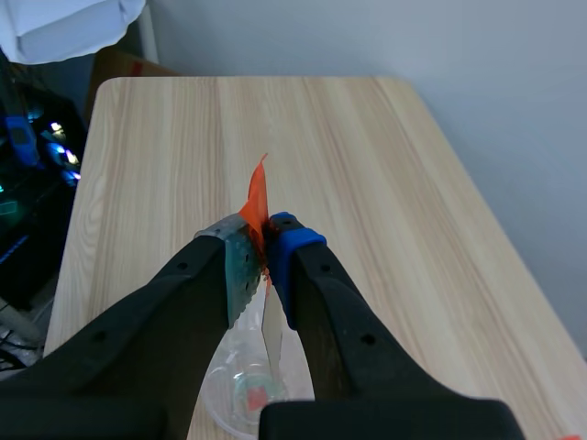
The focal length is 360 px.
the point at <261, 377> distance from viewpoint: 37.3 cm
the point at <303, 108> z distance from camera: 65.2 cm
the point at <260, 29> / the point at <206, 401> distance: 75.0 cm
spatial distance the point at <261, 377> to the point at <149, 293>: 33.2 cm
direct distance the point at <104, 53>–the point at <112, 230>: 68.0 cm
